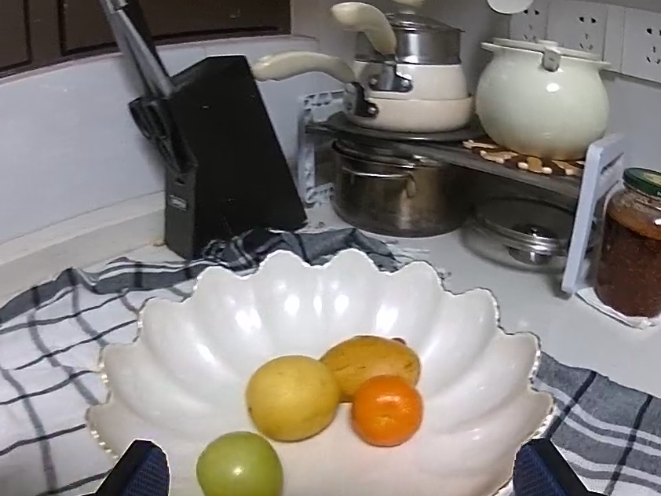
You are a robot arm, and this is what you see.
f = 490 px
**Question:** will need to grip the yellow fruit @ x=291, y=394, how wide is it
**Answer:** 2.2 in

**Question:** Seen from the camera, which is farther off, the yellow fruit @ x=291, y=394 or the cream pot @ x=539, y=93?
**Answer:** the cream pot

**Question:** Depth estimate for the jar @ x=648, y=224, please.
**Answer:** 15.9 in

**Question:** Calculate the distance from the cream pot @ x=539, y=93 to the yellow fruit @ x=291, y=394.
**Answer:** 15.7 in

